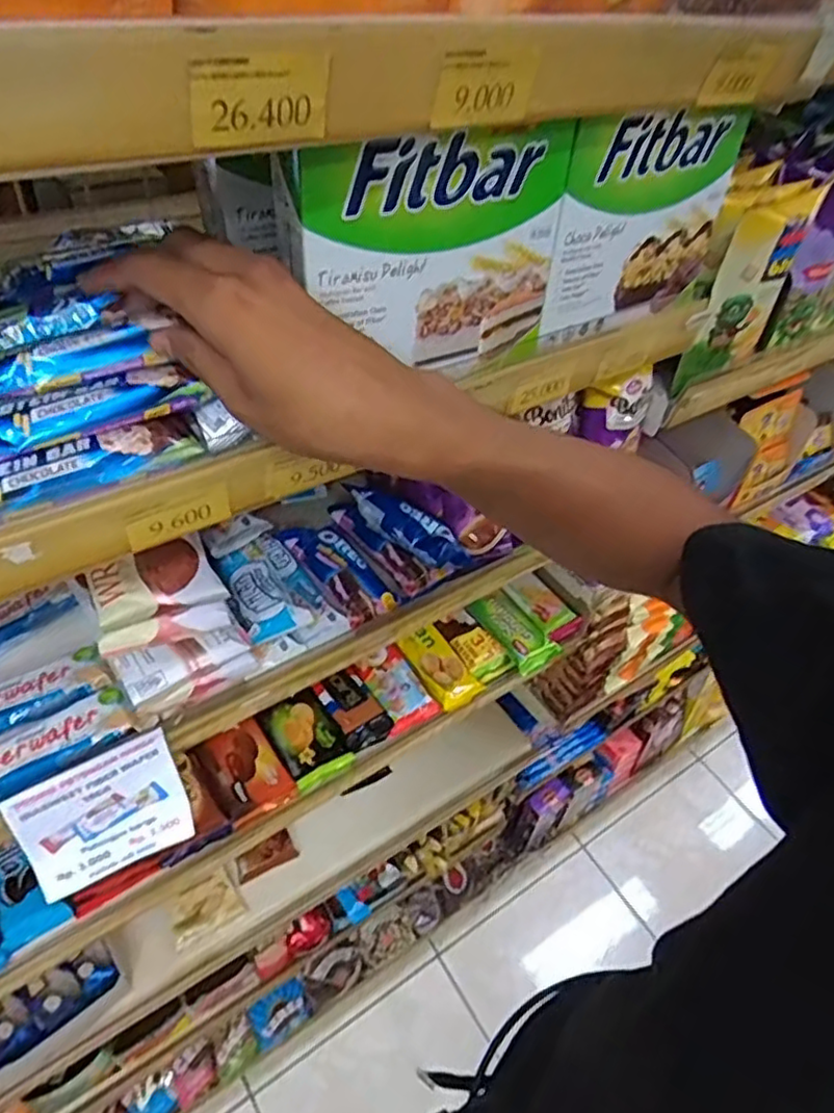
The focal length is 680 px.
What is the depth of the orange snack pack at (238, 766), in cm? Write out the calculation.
Endpoints: (219, 732), (269, 812)
Physical size: about 8.8 cm
Size in pixels = sqrt((269 - 219)^2 + (812 - 732)^2) = 94 px
Depth = focal length * physical size / size in pixels = 680 * 8.8 / 94 = 63.7 cm
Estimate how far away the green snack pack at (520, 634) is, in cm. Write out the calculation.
Endpoints: (485, 596), (544, 667)
Physical size: about 10.3 cm
Size in pixels = sqrt((544 - 485)^2 + (667 - 596)^2) = 92 px
Depth = focal length * physical size / size in pixels = 680 * 10.3 / 92 = 76.1 cm
